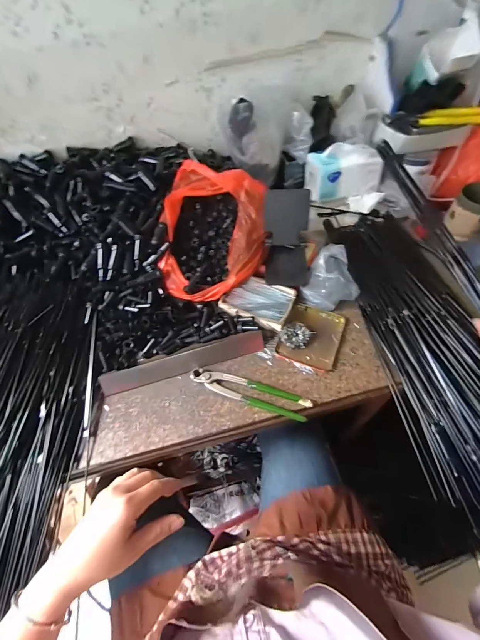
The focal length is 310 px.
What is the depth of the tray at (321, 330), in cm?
55.3
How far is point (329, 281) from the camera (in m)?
0.559
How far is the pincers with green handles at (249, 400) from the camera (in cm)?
50.2
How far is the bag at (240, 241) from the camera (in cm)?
58.2
